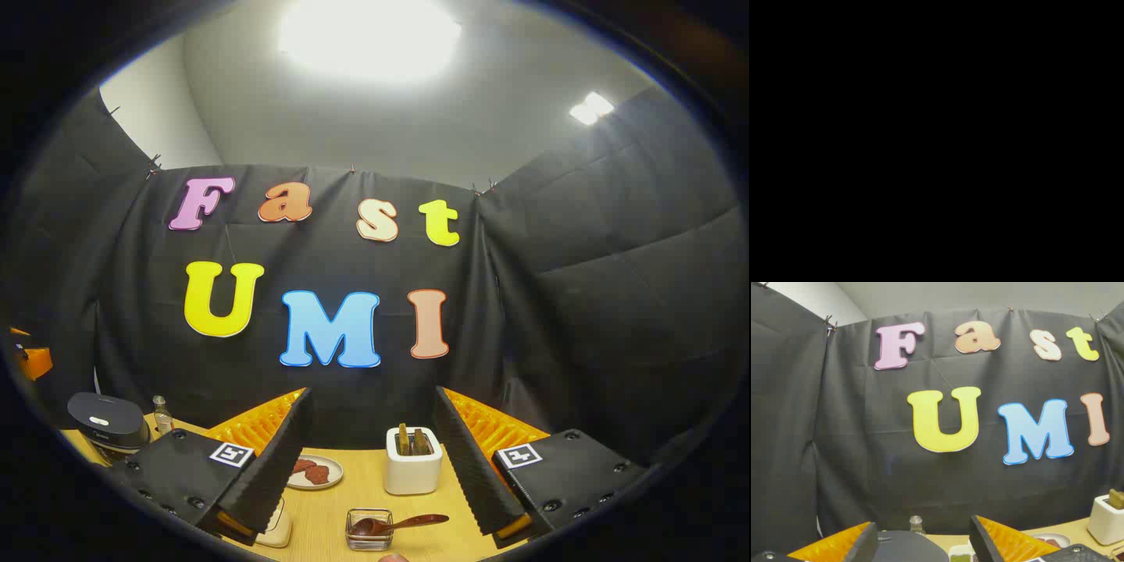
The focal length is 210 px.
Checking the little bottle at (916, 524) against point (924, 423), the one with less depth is the little bottle at (916, 524).
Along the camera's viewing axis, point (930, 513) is 33.5 in out.
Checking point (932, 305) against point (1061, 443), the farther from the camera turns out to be point (932, 305).
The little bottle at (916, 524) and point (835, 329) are 60.1 in apart.
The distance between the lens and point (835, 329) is 48.5 in.
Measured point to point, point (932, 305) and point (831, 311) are 63.3 in apart.
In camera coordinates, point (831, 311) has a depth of 82.4 in.
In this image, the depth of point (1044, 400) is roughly 35.3 in.
